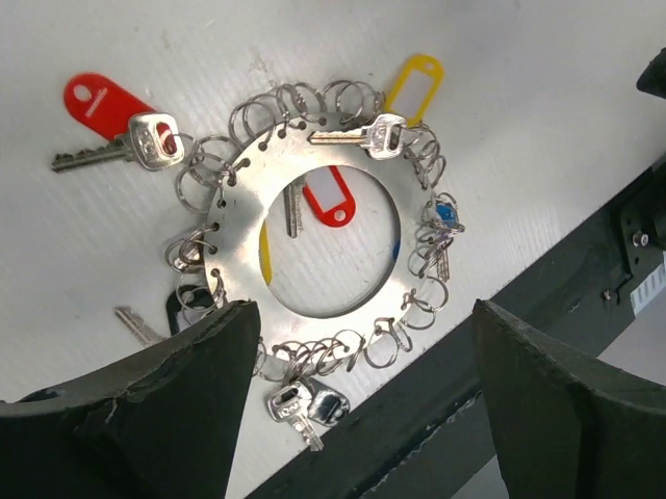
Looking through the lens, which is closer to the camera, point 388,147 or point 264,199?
point 264,199

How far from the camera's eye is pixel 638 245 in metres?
0.366

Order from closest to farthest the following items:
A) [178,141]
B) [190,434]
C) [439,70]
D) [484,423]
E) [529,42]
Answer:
[190,434] → [178,141] → [439,70] → [529,42] → [484,423]

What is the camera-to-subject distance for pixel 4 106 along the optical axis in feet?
0.624

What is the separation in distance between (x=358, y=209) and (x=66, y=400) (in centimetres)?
20.3

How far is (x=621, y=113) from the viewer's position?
1.098ft

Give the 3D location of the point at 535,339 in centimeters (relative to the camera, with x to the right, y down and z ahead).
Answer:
(4.7, 2.1, 10.2)

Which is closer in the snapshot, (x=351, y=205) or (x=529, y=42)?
(x=351, y=205)

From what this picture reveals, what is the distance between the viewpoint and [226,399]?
119 mm

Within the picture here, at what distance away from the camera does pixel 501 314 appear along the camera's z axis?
12.3 centimetres

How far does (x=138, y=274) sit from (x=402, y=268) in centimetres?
14.7

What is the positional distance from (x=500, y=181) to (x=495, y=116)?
1.68 inches

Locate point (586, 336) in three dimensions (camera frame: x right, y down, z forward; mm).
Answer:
(218, 75, 370)

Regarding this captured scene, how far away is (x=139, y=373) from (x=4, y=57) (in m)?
0.168

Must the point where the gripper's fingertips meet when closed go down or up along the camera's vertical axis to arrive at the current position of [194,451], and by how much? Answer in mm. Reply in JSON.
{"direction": "down", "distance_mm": 24}

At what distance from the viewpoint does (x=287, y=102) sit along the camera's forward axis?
234mm

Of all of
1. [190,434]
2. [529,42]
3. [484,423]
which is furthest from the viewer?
[484,423]

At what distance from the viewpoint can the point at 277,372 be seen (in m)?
0.260

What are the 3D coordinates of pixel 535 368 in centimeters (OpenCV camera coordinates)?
(4.2, 2.5, 9.0)

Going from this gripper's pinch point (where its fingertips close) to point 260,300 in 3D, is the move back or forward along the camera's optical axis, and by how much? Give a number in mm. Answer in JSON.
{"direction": "forward", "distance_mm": 95}

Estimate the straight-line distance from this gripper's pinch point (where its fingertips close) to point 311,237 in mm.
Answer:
109

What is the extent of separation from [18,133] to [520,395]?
0.692 ft

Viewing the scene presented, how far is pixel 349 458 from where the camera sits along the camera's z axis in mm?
294

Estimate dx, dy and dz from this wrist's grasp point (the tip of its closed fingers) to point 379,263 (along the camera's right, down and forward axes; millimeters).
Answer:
(18, -11, 125)

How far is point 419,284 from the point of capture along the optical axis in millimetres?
288

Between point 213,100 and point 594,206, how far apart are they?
294 mm

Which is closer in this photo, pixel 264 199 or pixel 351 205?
pixel 264 199
